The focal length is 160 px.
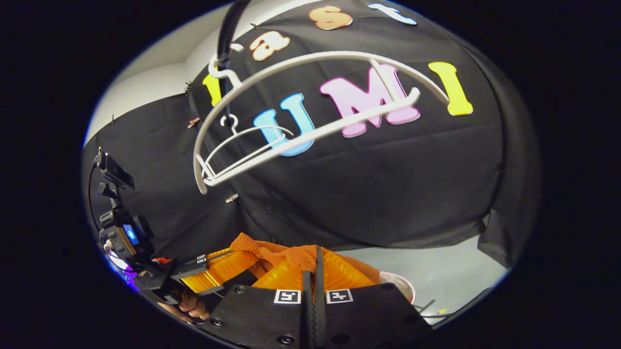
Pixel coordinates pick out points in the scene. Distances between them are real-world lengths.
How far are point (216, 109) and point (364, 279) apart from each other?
0.237 m

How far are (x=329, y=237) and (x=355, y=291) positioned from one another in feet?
3.751

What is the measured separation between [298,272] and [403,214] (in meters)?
0.872

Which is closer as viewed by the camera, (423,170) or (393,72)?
(393,72)

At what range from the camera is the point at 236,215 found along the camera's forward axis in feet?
3.578

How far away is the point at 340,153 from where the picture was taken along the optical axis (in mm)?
708

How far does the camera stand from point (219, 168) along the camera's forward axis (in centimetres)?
95.5

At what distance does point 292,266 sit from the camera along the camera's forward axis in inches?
3.95

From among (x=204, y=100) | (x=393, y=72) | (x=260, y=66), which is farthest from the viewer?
(x=204, y=100)

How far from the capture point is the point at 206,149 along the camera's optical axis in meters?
0.892

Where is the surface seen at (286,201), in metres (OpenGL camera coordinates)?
(-0.169, -0.175, -1.009)

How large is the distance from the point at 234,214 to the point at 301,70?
119.4 centimetres

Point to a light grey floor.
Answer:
(451, 271)

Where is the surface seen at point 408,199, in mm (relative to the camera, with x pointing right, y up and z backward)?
(514, -125, -701)

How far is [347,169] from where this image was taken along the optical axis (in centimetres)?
74.0

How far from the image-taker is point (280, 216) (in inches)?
42.29

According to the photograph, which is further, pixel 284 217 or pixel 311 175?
pixel 284 217

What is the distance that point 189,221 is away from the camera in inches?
37.05
